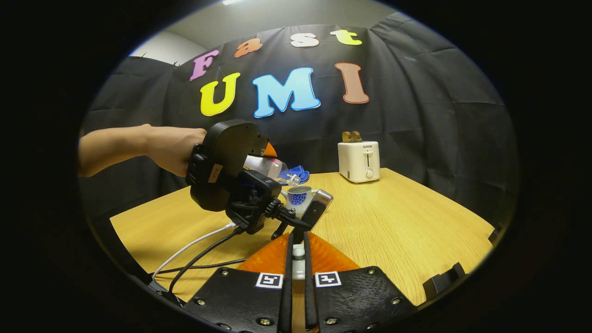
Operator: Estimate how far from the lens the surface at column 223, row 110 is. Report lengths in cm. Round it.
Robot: around 71 cm
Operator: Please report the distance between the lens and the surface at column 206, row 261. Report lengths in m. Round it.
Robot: around 0.17 m
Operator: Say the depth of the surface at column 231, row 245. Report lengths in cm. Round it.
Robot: around 23 cm
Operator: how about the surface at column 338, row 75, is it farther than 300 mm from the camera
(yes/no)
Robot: yes
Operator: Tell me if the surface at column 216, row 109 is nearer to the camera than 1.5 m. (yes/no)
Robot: yes
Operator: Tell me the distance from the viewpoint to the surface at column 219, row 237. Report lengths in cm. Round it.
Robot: around 25 cm
